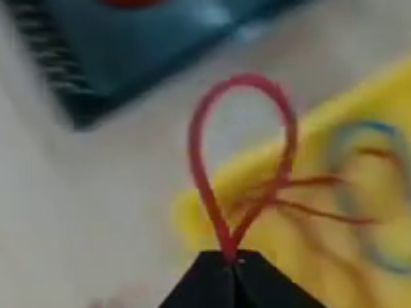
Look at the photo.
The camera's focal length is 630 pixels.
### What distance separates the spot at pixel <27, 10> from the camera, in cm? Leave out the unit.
26.1

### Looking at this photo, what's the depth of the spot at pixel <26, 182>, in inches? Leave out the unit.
10.9

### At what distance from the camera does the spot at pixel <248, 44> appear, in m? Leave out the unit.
0.290

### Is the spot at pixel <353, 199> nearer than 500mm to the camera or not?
Yep

